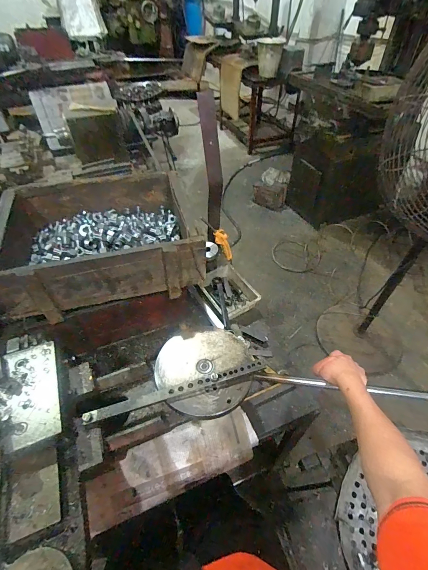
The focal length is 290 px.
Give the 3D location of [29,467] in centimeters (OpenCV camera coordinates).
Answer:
(-28.3, 28.2, 43.6)

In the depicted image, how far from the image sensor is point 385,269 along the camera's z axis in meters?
2.019

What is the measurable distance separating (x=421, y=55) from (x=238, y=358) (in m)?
2.102

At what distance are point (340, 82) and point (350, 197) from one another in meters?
0.726

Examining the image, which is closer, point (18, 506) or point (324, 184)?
point (18, 506)

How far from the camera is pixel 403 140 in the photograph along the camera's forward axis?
1.921 m

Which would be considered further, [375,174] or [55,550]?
[375,174]

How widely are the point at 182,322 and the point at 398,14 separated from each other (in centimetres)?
206.2

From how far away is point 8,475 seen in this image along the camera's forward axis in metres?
0.419

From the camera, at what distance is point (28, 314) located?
607 mm

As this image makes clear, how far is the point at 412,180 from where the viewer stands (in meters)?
2.011

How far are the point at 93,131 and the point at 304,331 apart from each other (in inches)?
54.26

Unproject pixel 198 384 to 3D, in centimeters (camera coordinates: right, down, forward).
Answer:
(-2.8, 18.7, 52.8)

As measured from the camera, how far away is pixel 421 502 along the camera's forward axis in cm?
26.9

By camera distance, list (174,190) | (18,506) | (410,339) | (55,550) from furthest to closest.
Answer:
(410,339)
(174,190)
(18,506)
(55,550)

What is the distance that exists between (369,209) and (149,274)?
2.118 metres

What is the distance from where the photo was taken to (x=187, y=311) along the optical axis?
2.714ft

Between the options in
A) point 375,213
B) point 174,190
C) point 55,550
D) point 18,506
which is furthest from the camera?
point 375,213

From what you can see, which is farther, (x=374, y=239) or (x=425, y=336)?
(x=374, y=239)

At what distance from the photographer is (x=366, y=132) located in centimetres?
197.7

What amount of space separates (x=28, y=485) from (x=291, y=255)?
200.4 centimetres

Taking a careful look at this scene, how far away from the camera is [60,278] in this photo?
553mm

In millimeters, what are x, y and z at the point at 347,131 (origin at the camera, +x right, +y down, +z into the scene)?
(882, -995, 1975)
